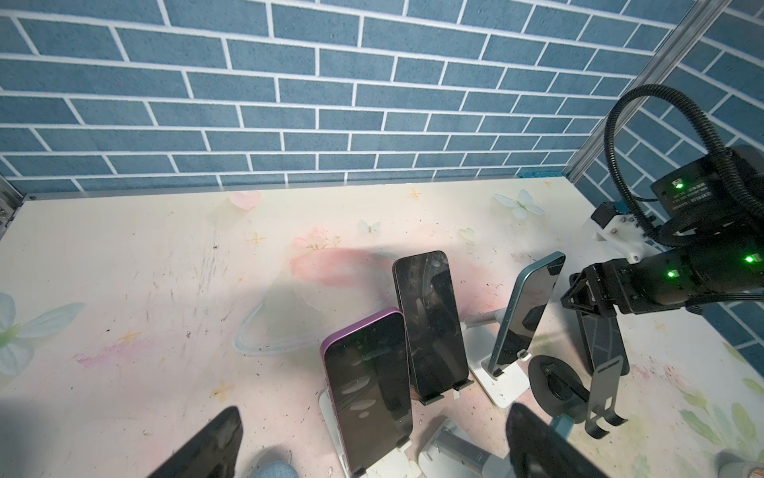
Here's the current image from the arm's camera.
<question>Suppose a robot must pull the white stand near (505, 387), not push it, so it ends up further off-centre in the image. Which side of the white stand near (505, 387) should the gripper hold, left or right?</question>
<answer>Right</answer>
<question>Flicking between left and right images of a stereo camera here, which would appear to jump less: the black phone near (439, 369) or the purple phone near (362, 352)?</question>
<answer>The black phone</answer>
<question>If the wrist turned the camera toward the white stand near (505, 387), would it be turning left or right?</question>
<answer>Right</answer>
